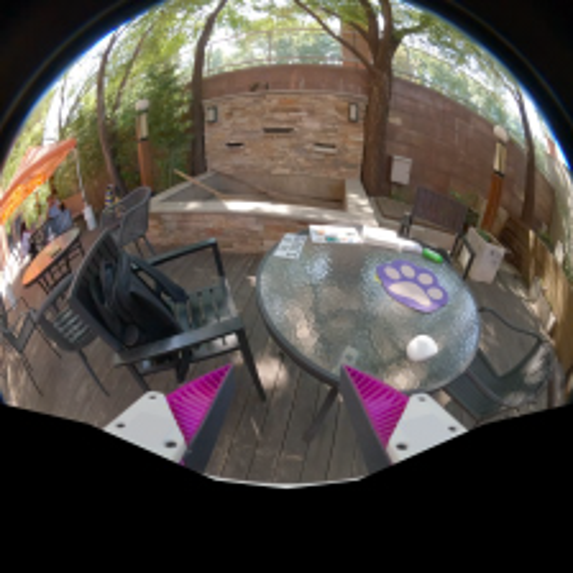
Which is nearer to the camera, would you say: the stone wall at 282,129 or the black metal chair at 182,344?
The black metal chair.
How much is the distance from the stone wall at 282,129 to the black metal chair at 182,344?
About 133.2in.
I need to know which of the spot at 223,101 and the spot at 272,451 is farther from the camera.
The spot at 223,101.
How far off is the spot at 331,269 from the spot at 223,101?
About 144.4in.
